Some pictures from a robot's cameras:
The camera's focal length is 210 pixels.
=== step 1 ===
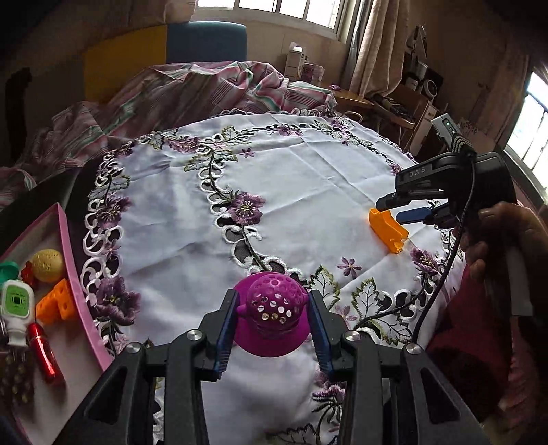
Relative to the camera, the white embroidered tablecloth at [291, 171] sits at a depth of 13.4 inches.
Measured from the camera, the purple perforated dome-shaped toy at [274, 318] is 3.9 inches away.
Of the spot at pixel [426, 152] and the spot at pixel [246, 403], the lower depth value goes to the spot at pixel [246, 403].
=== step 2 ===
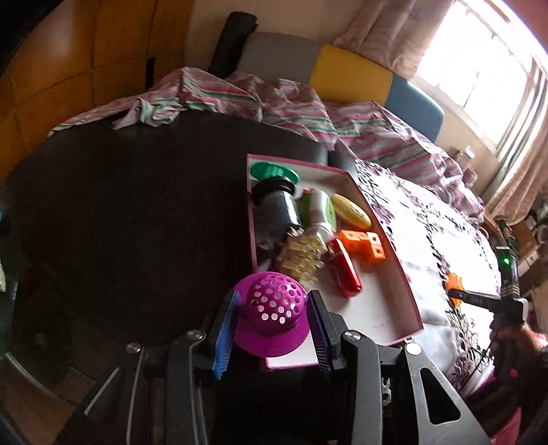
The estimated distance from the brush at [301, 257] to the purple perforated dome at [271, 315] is 3.5 inches.
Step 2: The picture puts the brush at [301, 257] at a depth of 7.2 inches.
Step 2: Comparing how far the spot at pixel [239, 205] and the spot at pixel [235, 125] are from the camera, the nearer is the spot at pixel [239, 205].
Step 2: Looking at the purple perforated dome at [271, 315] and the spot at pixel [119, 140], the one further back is the spot at pixel [119, 140].
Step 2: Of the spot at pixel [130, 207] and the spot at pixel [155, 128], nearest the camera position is the spot at pixel [130, 207].
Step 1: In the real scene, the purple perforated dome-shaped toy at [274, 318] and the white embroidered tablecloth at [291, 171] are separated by 11.3 inches, point to point.
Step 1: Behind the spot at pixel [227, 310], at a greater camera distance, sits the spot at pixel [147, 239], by 4.5 inches.
